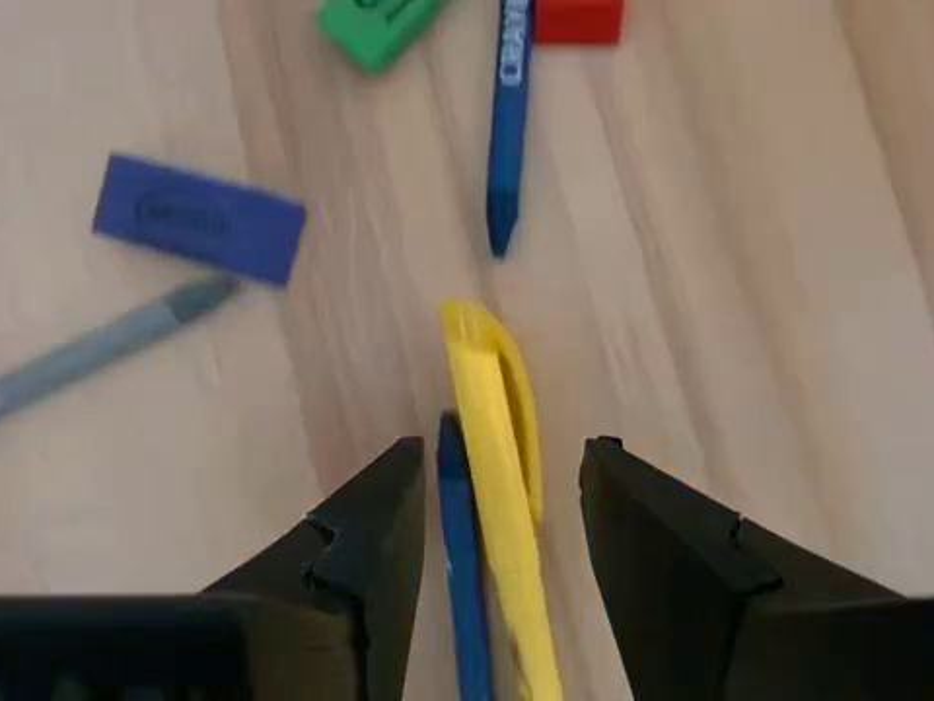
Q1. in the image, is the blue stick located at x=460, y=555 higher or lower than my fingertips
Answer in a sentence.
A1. In the image, the blue stick located at x=460, y=555 appears lower than the fingertips.

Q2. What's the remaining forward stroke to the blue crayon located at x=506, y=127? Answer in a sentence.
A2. In the pointing direction, the distance still to close between the jaws and the blue crayon located at x=506, y=127 is 5.6 centimetres.

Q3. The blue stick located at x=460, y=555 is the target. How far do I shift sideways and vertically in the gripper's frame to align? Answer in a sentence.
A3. To center the blue stick located at x=460, y=555 on the tool axis, the gripper moves 0.8 centimetres to the left and 3.5 centimetres down.

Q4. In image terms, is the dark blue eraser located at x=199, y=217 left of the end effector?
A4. Yes

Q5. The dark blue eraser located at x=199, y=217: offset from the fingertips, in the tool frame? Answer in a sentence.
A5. The TCP reaches the dark blue eraser located at x=199, y=217 after a tool-frame translation of 7.2 centimetres to the left, 3.3 centimetres up and 6.1 centimetres forward.

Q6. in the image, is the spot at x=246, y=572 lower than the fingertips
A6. Yes.

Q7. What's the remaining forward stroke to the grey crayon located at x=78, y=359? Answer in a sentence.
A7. In the gripper's forward direction, the gap from the tips to the grey crayon located at x=78, y=359 measures 5.5 centimetres.

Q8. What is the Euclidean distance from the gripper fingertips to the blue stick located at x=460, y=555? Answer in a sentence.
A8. From the fingertips, the distance to the blue stick located at x=460, y=555 comes to 4.0 centimetres.

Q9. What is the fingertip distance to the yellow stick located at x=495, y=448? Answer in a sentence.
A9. Right now, the yellow stick located at x=495, y=448 is 3.0 centimetres from the gripper tips.

